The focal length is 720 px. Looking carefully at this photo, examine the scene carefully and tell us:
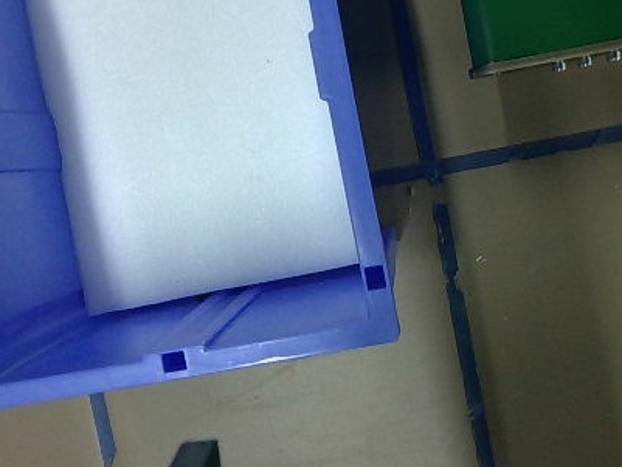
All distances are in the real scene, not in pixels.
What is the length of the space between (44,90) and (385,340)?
9.96 inches

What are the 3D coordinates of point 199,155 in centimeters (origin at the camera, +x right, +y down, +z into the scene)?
(-6.4, -4.5, 42.2)

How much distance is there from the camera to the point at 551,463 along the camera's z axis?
1.482 feet

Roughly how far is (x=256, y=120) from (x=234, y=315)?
11.4cm

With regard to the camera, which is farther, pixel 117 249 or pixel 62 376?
pixel 117 249

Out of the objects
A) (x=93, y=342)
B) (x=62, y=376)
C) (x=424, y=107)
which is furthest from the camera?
(x=424, y=107)

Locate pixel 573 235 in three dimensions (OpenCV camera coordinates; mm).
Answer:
(161, 1, 430)

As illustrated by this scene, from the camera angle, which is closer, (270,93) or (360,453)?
(270,93)

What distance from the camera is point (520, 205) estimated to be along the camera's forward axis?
1.420ft

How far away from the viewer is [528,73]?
0.42m

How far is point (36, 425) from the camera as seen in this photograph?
50.2cm

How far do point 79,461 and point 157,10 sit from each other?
0.978 ft

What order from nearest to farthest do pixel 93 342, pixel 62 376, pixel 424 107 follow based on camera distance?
pixel 62 376 < pixel 93 342 < pixel 424 107

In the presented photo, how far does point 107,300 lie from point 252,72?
6.23 inches

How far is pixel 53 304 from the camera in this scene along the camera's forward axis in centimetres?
41.0

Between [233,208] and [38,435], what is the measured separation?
0.21 metres

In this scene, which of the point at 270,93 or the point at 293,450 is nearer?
the point at 270,93

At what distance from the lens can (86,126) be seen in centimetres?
42.8

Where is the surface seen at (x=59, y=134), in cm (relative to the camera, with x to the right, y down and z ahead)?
(-14.5, -5.8, 43.1)

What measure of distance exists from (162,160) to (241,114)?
54mm

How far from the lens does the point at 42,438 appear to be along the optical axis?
502 millimetres

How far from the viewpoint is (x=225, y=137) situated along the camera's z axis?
0.42 metres

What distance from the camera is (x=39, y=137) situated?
0.41m
